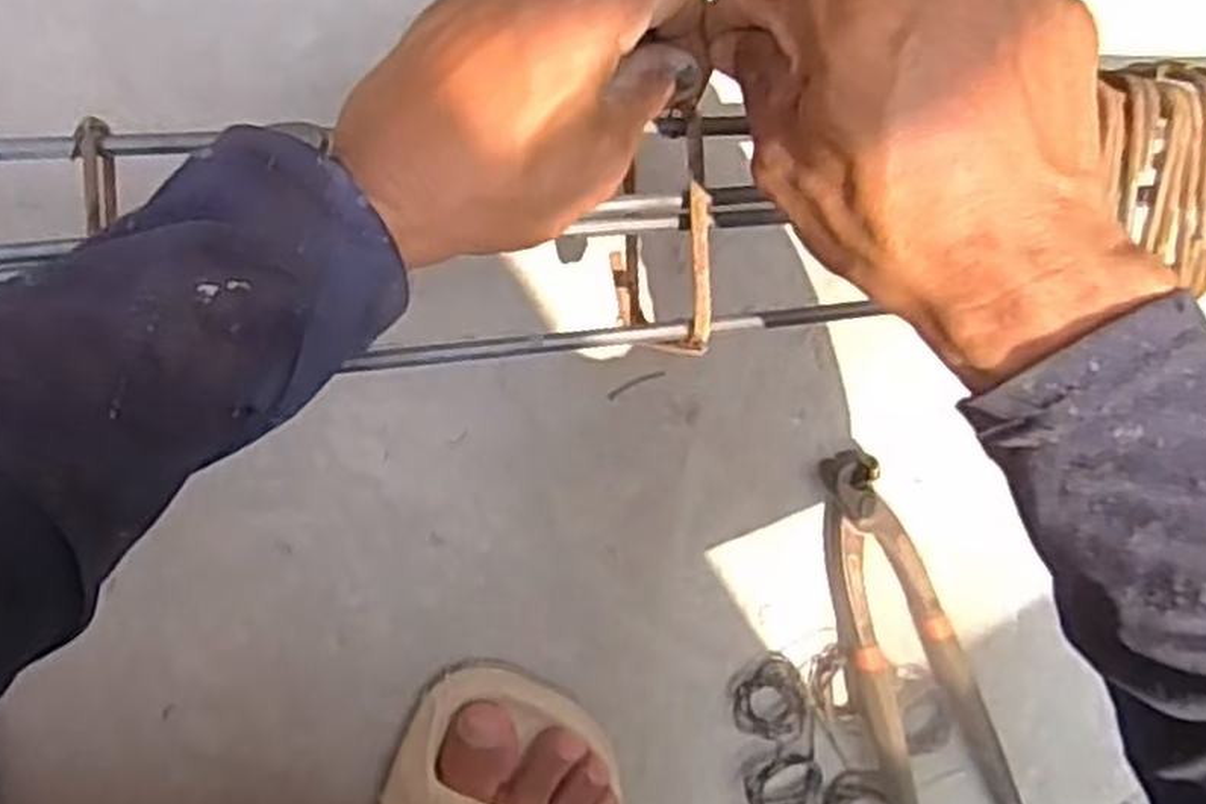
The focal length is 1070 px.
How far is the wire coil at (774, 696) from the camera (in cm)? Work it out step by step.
Opposite edges: (769, 653), (769, 741)
Physical size: about 4.6 cm
Size in the image = 741 - 653 = 88 px
Distance = focal length * physical size / size in the image = 1070 * 4.6 / 88 = 55.9 cm
